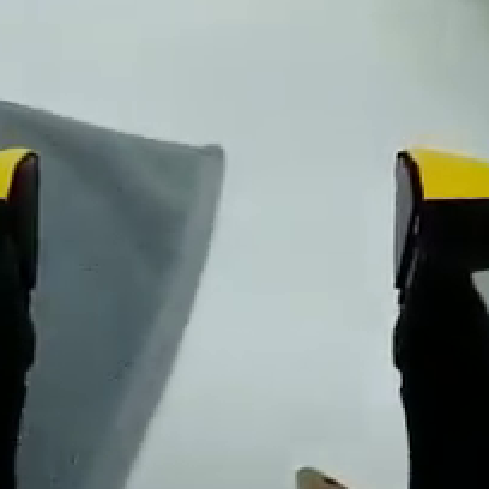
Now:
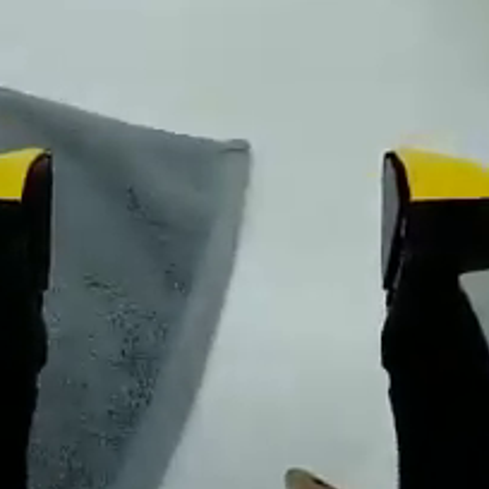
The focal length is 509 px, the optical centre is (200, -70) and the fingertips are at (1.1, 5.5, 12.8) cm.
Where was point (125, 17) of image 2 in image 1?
[116, 41]
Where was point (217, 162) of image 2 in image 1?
[193, 165]
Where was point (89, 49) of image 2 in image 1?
[84, 69]
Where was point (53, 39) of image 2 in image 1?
[52, 60]
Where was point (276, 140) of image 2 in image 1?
[249, 146]
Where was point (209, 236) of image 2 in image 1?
[184, 232]
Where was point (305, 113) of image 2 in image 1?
[273, 124]
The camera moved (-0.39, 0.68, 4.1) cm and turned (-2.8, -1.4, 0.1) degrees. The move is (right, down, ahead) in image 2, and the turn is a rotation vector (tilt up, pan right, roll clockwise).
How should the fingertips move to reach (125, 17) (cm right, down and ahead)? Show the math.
Same point in image 1: (116, 41)
Lens distortion: small
Corrected for the turn = (116, 41) rotated by (2.8, 1.4, -0.1) degrees = (130, 15)
Parallax in x = 130 − 125 = 5 px, too small to triangulate
Depth ≈ 33.7 cm
Right of the camera = (x − centre x) × depth / focal length = (125 − 200) × 33.7 / 509 = -5.0 cm
Down from the camera = (y − centre y) × depth / focal length = (17 − (-70)) × 33.7 / 509 = 5.8 cm
From the fingertips = (right, down, depth) − fingertips = (-5.0, 5.8, 33.7) − (1.1, 5.5, 12.8) = (-6.1, 0.3, 20.9) cm
Between the fingers? no
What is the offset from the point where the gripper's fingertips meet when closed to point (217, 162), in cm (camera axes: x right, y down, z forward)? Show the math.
Same point in image 1: (193, 165)
Lens distortion: too large to triangulate
Depth ≈ 21.9 cm
Right of the camera ≈ 0.8 cm
Down from the camera ≈ 10.8 cm
From the fingertips = (right, down, depth) − fingertips = (0.8, 10.8, 21.9) − (1.1, 5.5, 12.8) = (-0.3, 5.3, 9.1) cm
Between the fingers? no
